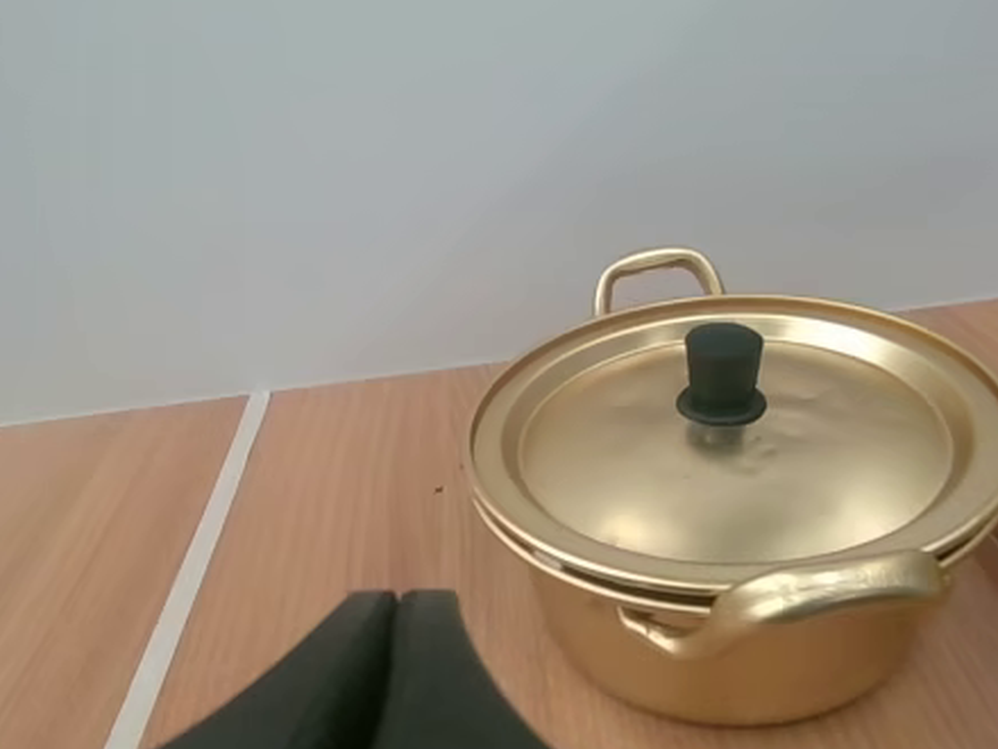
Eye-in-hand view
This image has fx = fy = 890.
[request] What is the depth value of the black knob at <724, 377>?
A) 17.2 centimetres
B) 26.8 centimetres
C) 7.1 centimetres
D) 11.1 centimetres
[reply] B
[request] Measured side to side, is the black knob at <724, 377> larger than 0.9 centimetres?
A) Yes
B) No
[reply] A
